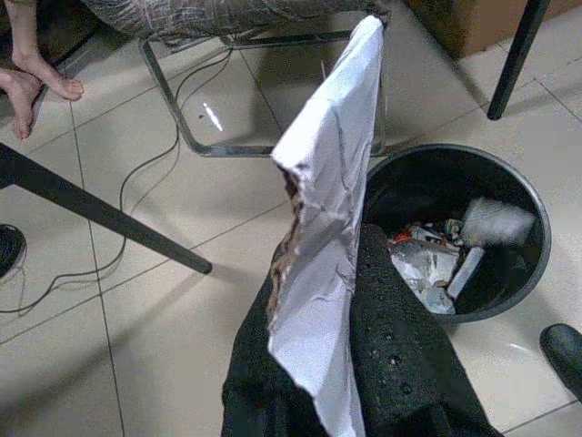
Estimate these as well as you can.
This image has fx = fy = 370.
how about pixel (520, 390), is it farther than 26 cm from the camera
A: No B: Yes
B
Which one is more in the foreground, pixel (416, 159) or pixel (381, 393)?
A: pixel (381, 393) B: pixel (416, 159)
A
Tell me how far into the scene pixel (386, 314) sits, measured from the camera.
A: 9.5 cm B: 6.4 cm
B
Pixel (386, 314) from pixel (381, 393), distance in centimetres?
1.3 cm.
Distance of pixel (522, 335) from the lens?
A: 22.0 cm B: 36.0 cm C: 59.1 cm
C
